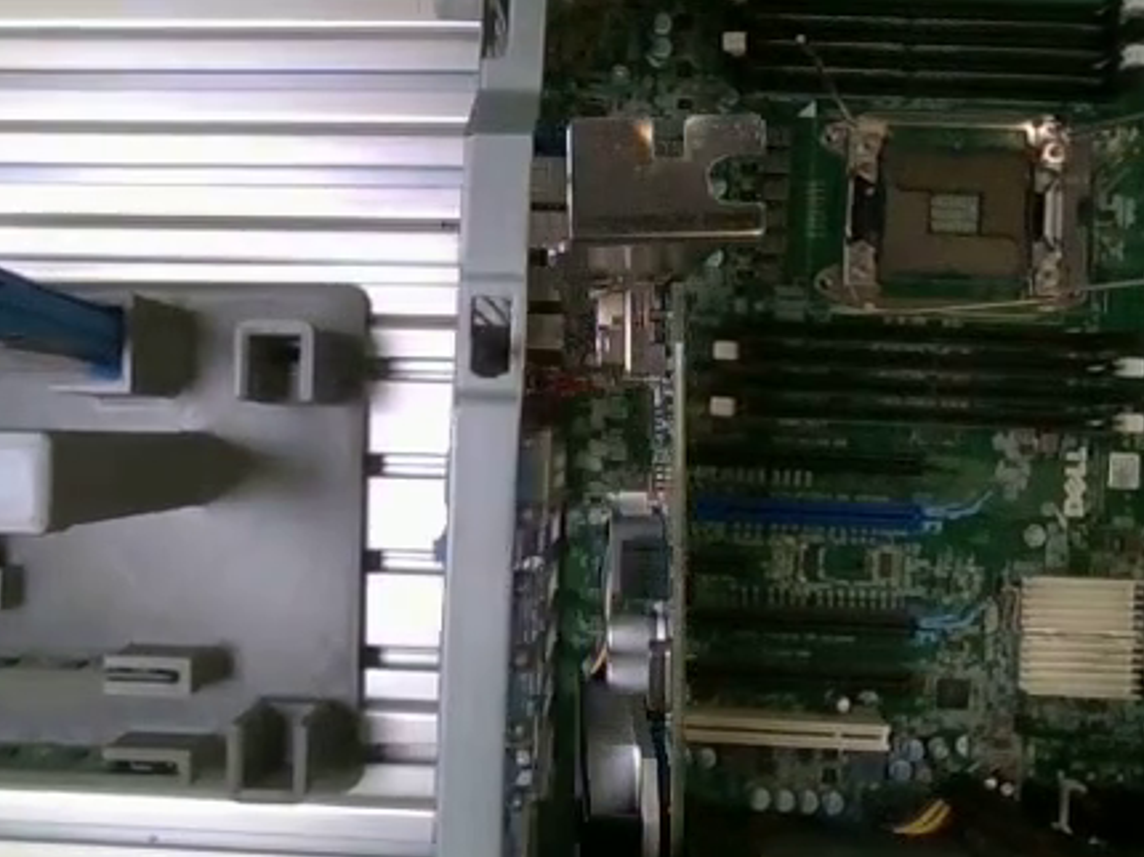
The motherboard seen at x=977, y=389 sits 39.5 cm from the camera.
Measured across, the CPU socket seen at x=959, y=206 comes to 8.6 cm.
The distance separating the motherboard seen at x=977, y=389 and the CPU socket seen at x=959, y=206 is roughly 7.0 cm.
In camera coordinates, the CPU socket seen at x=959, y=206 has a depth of 39.7 cm.
